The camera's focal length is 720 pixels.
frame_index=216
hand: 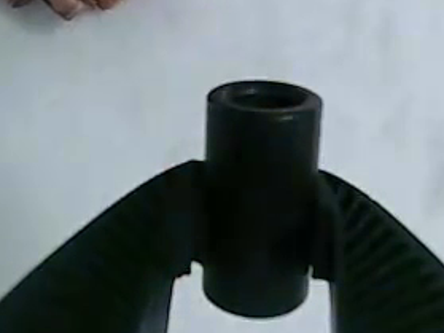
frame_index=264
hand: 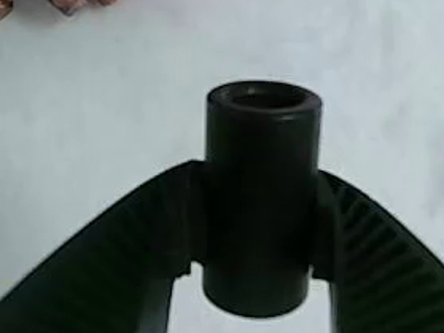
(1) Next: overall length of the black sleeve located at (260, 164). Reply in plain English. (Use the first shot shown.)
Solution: Roughly 4.4 cm.
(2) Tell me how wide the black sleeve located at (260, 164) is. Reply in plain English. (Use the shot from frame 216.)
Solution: Just about 2.2 cm.
